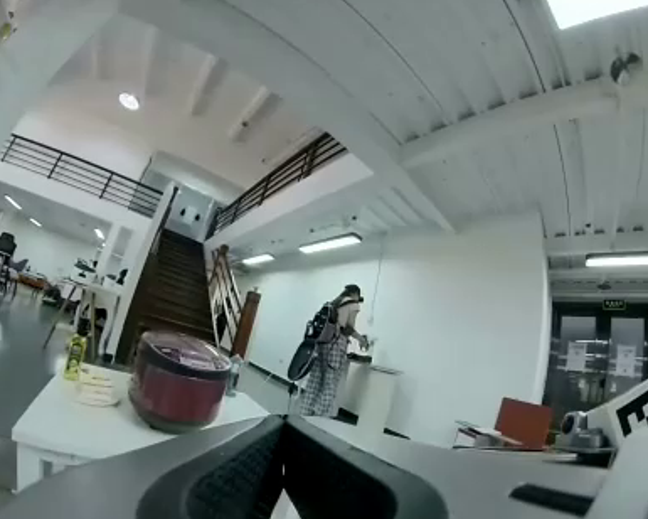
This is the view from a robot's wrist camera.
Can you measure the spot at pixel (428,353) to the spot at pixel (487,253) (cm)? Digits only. 122
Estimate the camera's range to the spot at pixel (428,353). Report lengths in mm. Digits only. 2614
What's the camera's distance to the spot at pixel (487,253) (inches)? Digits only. 102
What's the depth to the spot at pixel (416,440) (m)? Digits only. 2.24
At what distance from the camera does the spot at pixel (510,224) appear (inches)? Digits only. 98
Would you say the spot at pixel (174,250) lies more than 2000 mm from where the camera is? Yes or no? Yes
